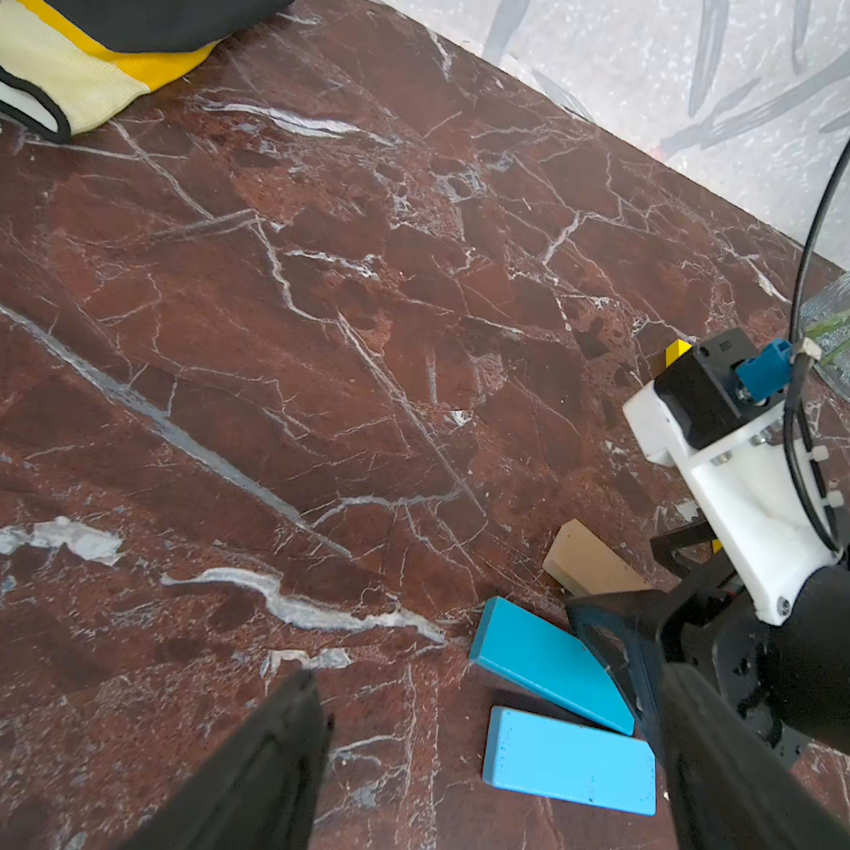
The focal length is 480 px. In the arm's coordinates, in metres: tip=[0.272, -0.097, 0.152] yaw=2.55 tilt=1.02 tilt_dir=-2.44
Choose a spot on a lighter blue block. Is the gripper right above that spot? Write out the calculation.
Lighter blue block: pixel (570, 758)
Where the gripper would land: (359, 693)
Error right in the image ~ 0.098 m
Error up in the image ~ -0.024 m
Image right, in the arm's axes = (cos(yaw), sin(yaw)) = (cos(2.55), sin(2.55)) = (-0.830, 0.558)
Image up, in the arm's axes = (-sin(yaw), cos(yaw)) = (-0.558, -0.830)
Move = error right * image right + error up * image up = 0.098 * (-0.830, 0.558) + (-0.024) * (-0.558, -0.830) = (-0.068, 0.075) m
Target = tip + move = (0.272, -0.097) + (-0.068, 0.075) = (0.204, -0.022) m
Distance to move = sqrt((-0.068)**2 + 0.075**2) = 0.101 m
Lined up (within 0.02 m)? 0.101 >= 0.02, so no
